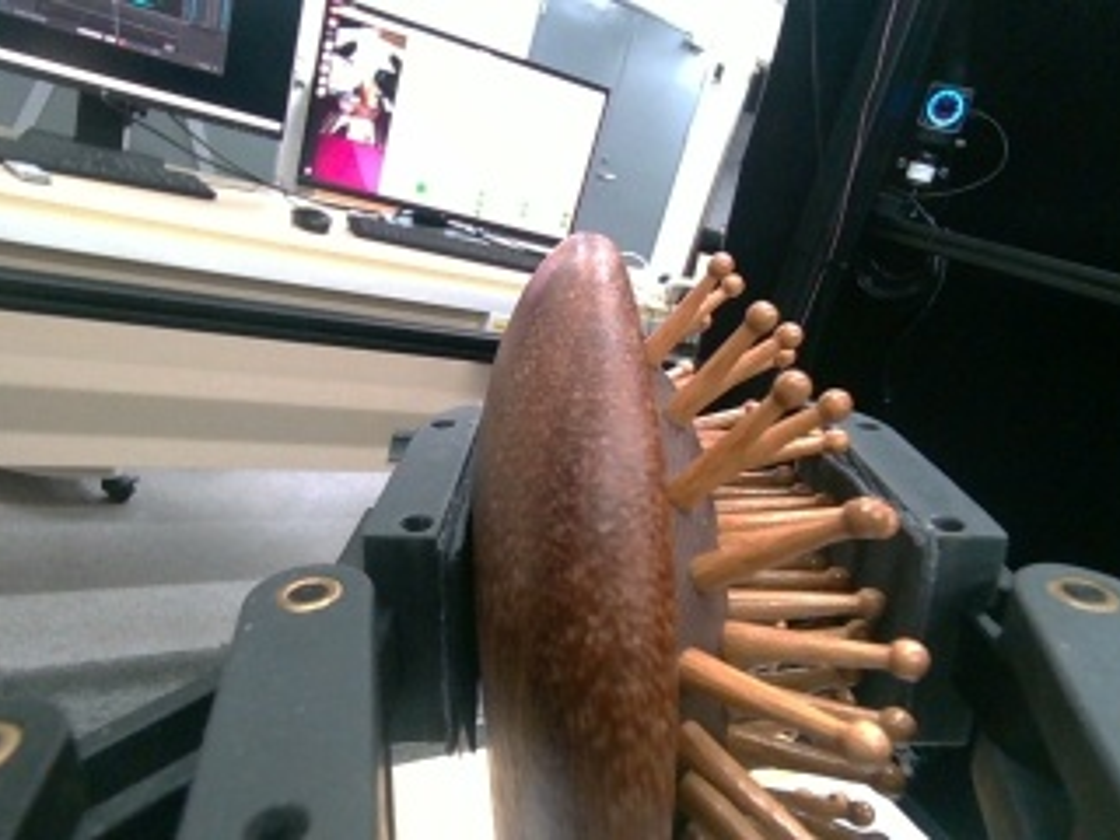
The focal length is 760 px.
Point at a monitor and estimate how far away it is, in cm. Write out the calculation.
Pixel: (449, 131)
Opposite edges: (313, 90), (589, 157)
Size in the image = √((589 − 313)² + (157 − 90)²) = 284 px
True size ≈ 58.9 cm
Depth = focal length × true size / size in the image = 760 × 58.9 / 284 = 157.6 cm
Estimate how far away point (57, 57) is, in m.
1.271
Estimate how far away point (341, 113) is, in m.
1.475
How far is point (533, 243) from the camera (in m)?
1.736
